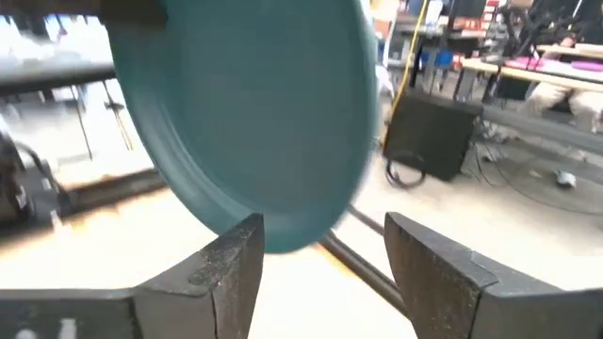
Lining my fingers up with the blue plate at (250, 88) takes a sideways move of 3.8 centimetres left.
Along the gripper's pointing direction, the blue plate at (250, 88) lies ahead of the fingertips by 8.0 centimetres.
